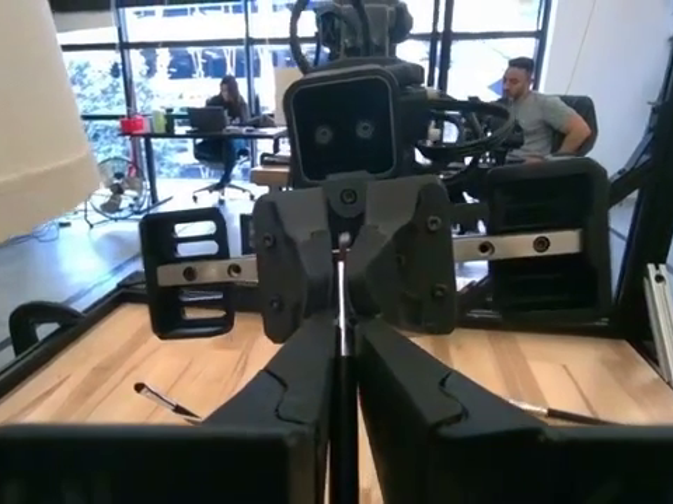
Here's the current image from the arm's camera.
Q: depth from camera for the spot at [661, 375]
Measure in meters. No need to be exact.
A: about 0.54 meters
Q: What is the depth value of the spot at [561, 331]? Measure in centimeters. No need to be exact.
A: about 64 centimeters
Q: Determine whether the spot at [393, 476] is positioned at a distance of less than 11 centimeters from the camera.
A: yep
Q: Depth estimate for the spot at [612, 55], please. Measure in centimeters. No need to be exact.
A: about 349 centimeters
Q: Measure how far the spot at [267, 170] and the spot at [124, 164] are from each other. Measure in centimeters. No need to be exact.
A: about 299 centimeters
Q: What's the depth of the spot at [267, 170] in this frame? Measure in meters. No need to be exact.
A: about 1.95 meters
